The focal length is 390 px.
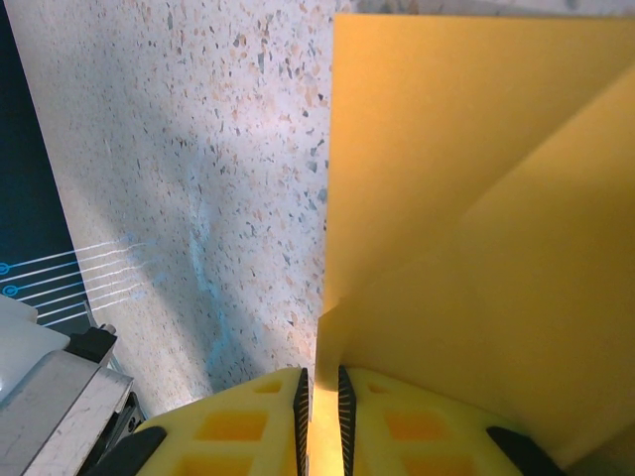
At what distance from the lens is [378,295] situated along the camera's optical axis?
0.260 ft

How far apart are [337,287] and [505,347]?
38mm

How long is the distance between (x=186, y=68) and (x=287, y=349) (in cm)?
9.5

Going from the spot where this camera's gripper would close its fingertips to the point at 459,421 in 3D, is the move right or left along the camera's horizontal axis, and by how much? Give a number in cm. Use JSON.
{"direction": "right", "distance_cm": 2.2}

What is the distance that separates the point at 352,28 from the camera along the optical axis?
6.6cm

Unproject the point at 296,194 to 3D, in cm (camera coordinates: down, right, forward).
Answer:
(-1.2, -0.6, 9.5)

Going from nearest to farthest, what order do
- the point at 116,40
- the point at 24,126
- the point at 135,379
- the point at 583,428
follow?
the point at 583,428 < the point at 116,40 < the point at 135,379 < the point at 24,126

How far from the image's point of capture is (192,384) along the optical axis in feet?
0.740

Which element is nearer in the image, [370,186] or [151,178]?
[370,186]

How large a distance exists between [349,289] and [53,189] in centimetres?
59.4

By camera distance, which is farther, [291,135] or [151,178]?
[151,178]

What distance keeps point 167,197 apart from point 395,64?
0.446ft

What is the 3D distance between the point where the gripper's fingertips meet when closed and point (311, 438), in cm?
3.2

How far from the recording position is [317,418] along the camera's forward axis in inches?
4.30

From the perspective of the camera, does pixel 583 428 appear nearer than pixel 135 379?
Yes

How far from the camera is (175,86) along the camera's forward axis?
0.438ft

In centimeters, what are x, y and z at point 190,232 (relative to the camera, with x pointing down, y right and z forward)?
(-0.4, -5.3, 16.1)

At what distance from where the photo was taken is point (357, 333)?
0.087 metres

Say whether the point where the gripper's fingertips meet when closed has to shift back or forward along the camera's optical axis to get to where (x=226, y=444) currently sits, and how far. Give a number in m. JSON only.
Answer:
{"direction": "back", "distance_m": 0.035}

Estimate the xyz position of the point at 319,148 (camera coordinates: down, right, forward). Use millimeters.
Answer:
(-20, 0, 84)

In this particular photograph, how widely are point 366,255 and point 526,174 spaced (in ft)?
0.113

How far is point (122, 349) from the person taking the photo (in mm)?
437

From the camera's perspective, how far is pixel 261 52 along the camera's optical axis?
91 millimetres

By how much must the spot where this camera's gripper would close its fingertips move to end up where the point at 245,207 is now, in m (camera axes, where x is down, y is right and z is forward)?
(-0.045, -0.023, 0.024)

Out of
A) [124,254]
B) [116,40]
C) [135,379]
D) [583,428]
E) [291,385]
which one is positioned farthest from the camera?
[135,379]

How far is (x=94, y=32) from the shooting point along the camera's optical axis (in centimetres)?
19.2

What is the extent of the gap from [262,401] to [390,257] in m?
0.036
